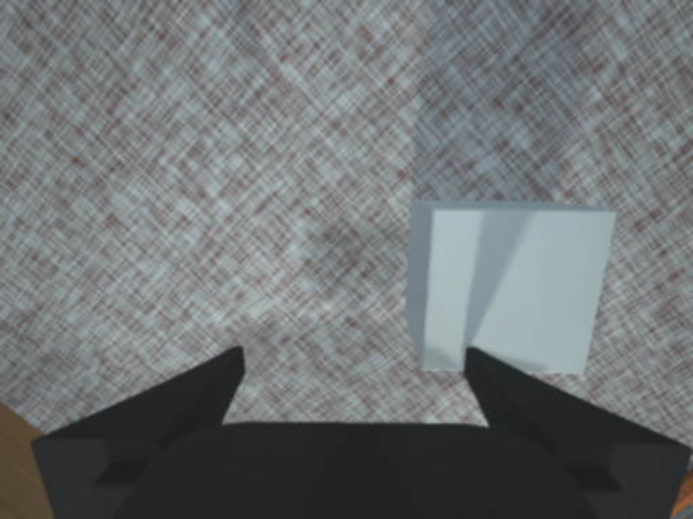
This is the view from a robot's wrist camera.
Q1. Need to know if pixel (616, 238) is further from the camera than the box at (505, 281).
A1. yep

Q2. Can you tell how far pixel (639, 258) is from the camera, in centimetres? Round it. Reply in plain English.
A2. About 18 cm.

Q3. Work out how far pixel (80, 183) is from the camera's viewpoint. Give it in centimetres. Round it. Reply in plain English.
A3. That's 19 cm.

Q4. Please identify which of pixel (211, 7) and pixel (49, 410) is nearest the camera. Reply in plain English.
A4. Pixel (211, 7).

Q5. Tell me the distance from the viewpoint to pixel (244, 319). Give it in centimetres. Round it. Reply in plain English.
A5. It's about 21 cm away.

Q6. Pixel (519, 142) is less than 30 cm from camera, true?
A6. yep

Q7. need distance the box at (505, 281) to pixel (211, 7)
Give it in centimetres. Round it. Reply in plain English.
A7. Estimated: 20 cm.

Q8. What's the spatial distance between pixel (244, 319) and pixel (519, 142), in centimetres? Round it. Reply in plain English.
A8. It comes to 19 cm.

